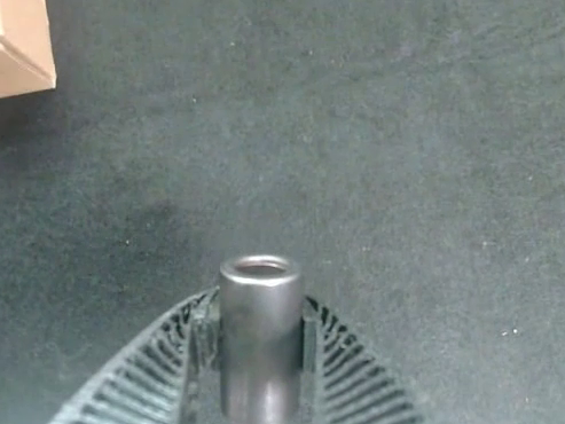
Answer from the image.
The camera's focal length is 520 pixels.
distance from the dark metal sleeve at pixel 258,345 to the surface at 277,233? Around 9 cm
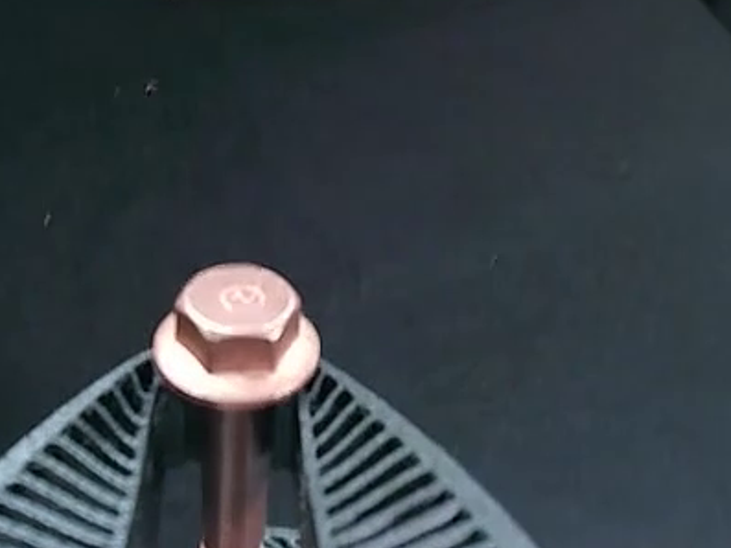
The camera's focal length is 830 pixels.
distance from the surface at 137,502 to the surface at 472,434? Around 27 cm
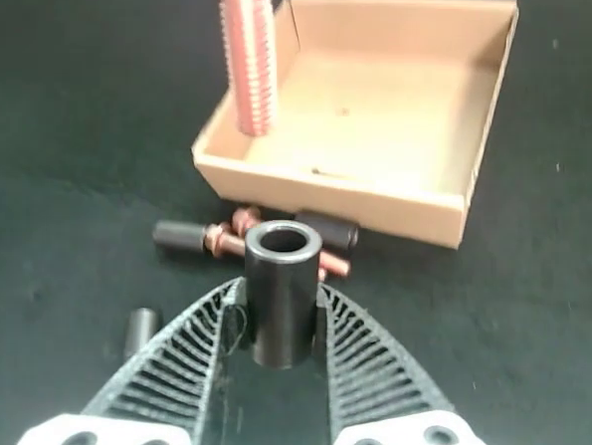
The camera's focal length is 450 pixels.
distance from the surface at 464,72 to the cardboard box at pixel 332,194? Around 15 cm
